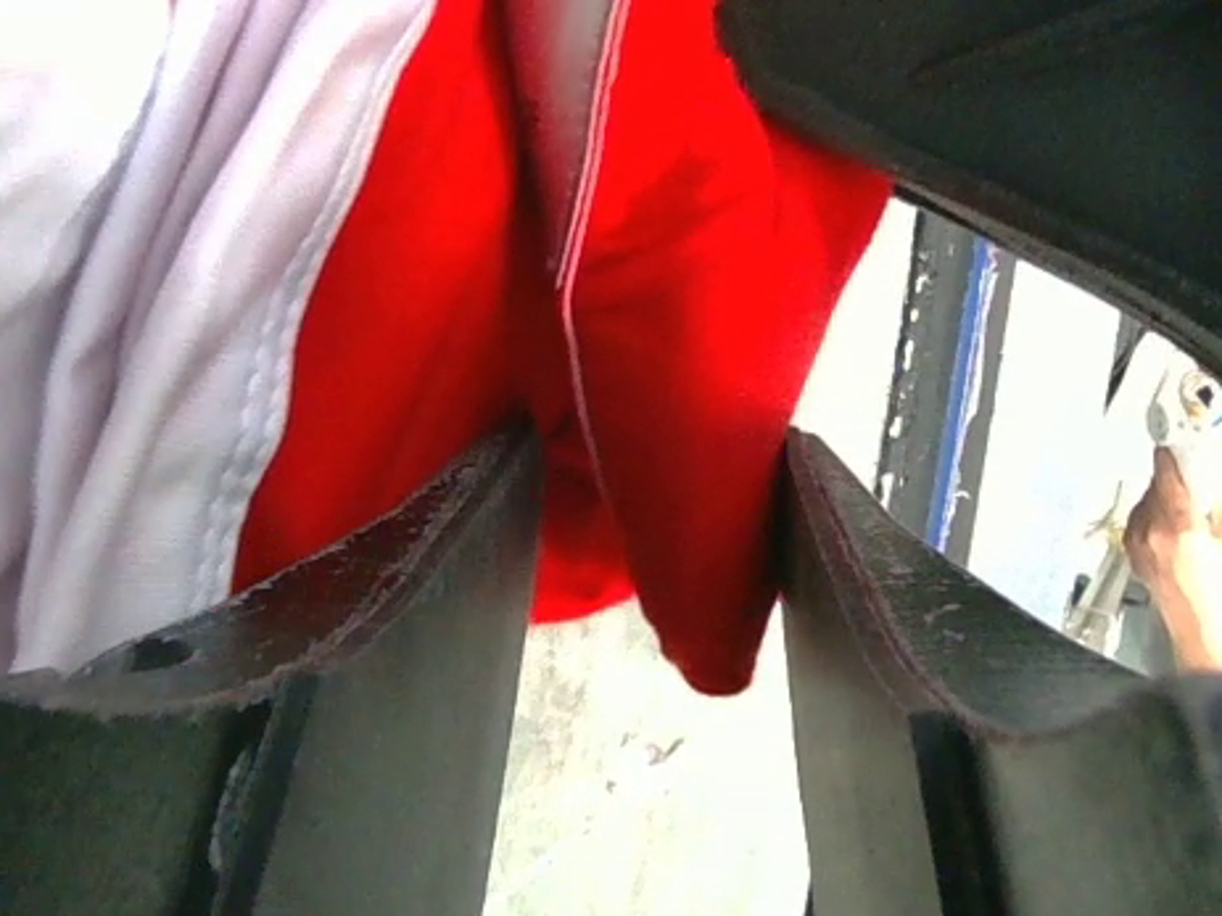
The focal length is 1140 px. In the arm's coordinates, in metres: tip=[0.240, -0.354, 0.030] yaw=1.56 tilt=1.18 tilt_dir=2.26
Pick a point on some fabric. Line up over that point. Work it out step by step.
Fabric: pixel (93, 180)
Spot straight below the gripper: (655, 452)
Gap right in the picture ≈ -0.062 m
Gap up in the picture ≈ 0.041 m
Picture right, in the arm's axes = (cos(yaw), sin(yaw)) = (cos(1.56), sin(1.56)) = (0.011, 1.000)
Picture up, in the arm's axes = (-sin(yaw), cos(yaw)) = (-1.000, 0.011)
Move = gap right × picture right + gap up × picture up = -0.062 × (0.011, 1.000) + 0.041 × (-1.000, 0.011) = (-0.042, -0.062) m
Goal = tip + move = (0.240, -0.354) + (-0.042, -0.062) = (0.198, -0.416) m
Distance to move = √((-0.042)² + (-0.062)²) = 0.075 m
Already lined up (within 0.02 m)? 0.075 ≥ 0.02, so no
